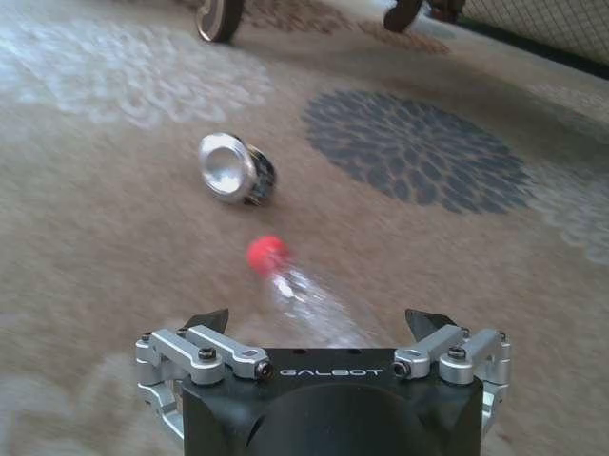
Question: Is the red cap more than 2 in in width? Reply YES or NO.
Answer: NO

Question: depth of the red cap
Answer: ~11.2 in

